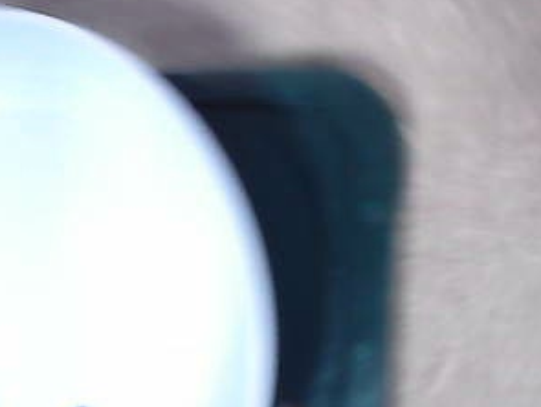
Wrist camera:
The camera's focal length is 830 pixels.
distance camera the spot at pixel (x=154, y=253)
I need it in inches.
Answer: That's 9.6 in.
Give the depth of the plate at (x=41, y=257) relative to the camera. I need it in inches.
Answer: The camera is 10.3 in from the plate at (x=41, y=257).
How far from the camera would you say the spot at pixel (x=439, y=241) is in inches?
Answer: About 9.1 in from the camera.
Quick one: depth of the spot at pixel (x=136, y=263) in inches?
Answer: The spot at pixel (x=136, y=263) sits about 9.8 in away.
